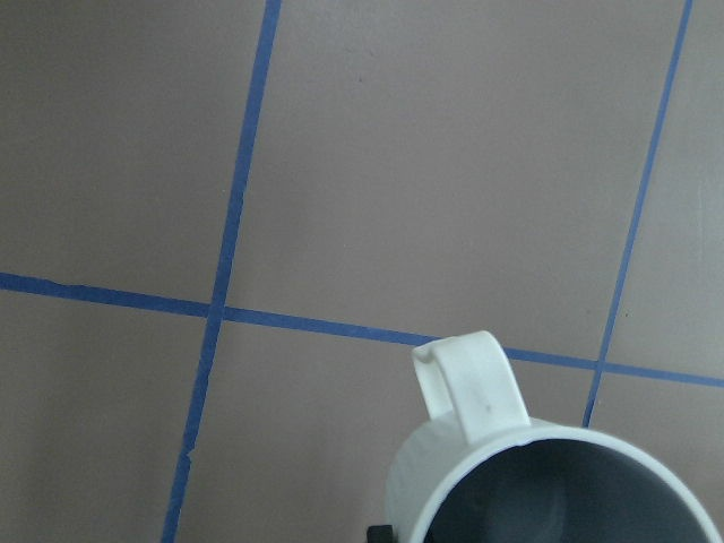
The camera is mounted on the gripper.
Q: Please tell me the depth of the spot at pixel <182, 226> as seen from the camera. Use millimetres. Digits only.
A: 352
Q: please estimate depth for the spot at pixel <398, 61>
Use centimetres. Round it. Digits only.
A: 40
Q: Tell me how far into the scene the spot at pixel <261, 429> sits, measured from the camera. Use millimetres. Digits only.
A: 393
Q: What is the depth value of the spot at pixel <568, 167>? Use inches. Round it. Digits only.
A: 19
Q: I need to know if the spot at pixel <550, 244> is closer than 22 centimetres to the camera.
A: No.
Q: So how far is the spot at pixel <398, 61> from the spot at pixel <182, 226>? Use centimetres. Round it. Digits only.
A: 20
